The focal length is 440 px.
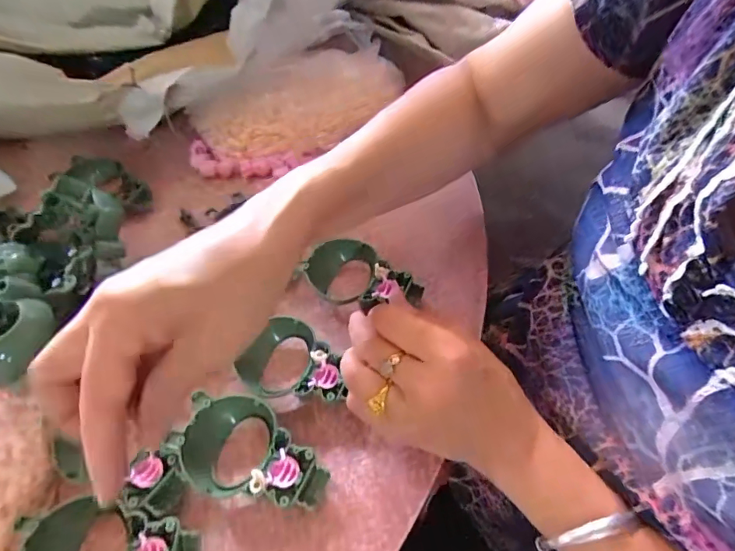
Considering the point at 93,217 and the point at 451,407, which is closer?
the point at 451,407

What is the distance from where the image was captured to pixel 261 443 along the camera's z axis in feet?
0.97

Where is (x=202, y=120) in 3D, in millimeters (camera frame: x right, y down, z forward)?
(-180, -169, 481)

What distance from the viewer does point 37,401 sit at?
19.6cm

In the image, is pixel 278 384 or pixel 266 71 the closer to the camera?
pixel 278 384

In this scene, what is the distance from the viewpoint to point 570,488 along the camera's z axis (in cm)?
25.9

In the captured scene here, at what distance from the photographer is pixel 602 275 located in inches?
10.20

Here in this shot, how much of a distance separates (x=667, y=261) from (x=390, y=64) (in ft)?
1.27

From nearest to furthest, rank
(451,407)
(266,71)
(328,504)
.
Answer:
(451,407) → (328,504) → (266,71)

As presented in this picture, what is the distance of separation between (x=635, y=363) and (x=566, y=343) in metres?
0.06

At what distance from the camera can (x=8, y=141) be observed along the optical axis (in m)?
0.52

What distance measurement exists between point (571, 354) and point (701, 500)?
103mm

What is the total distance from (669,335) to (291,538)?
0.767 feet

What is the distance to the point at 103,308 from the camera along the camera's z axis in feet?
0.58

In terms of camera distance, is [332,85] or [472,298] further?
[332,85]

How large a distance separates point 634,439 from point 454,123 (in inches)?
8.66

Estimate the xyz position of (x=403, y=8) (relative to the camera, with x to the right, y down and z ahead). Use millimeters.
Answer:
(46, -344, 573)

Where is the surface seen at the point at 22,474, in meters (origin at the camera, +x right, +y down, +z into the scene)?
(-0.212, 0.122, 0.270)

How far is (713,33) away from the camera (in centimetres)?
20.6

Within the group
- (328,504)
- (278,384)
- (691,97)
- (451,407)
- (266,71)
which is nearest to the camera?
(691,97)

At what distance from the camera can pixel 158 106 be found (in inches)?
17.80

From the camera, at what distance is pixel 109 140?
0.49 m

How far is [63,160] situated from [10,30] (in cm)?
13.9
